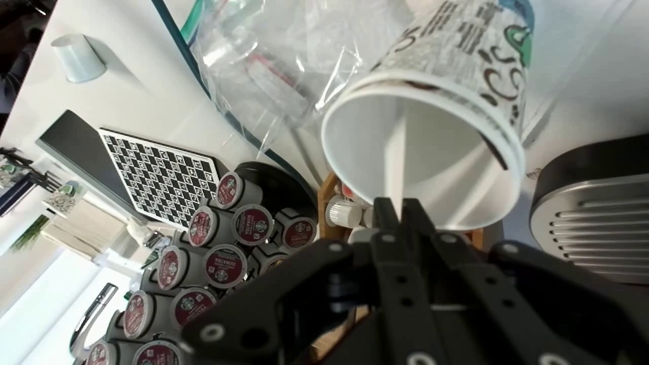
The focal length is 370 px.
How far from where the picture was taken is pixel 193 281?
425 millimetres

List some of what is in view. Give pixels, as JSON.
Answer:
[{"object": "white straw", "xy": [396, 156]}]

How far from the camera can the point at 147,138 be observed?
646 mm

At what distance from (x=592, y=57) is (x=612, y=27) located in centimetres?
1.9

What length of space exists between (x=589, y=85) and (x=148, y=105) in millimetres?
525

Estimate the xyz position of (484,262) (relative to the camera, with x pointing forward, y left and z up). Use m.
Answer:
(0.112, -0.047, -0.024)

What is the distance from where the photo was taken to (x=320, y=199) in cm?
40.8

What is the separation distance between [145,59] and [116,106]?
0.201 metres

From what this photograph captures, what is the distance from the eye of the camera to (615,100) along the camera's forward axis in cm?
22.8

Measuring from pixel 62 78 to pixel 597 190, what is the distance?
2.438ft

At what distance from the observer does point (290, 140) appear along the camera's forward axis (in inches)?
17.30

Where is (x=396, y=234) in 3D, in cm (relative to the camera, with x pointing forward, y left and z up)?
(13.2, -2.4, -1.8)

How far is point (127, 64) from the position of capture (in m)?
0.475

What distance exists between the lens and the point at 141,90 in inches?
20.15

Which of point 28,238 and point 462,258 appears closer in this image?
point 462,258

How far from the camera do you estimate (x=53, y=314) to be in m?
1.931

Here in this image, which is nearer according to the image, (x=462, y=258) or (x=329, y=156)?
(x=462, y=258)

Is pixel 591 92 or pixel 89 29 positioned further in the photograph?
pixel 89 29
